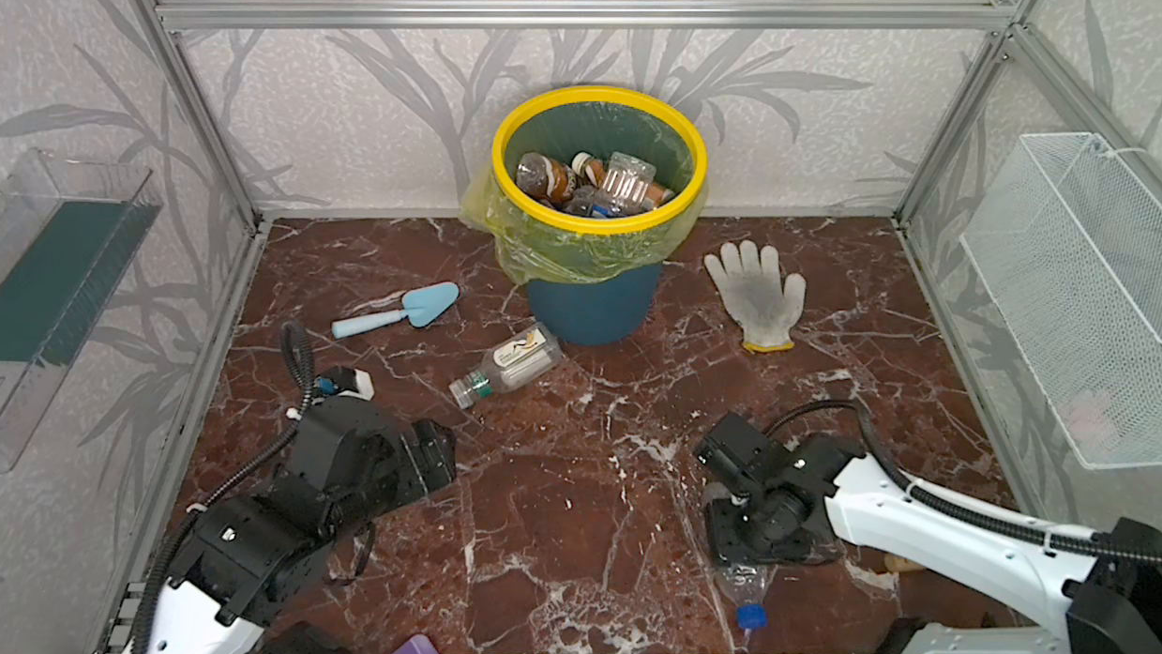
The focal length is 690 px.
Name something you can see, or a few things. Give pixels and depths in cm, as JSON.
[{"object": "clear bottle green cap", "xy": [507, 362], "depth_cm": 98.4}, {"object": "yellow plastic bin liner", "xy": [531, 250], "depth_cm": 88.0}, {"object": "white wire mesh basket", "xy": [1126, 373], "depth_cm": 78.5}, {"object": "white knitted work glove", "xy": [767, 302], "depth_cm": 110.5}, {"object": "teal bin with yellow rim", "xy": [596, 313], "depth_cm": 110.5}]
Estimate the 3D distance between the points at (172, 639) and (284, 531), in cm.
9.0
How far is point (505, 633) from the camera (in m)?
0.804
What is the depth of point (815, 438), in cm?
63.4
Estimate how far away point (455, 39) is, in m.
1.026
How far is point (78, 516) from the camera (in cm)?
83.8
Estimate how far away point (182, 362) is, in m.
1.068
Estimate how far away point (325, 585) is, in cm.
83.8
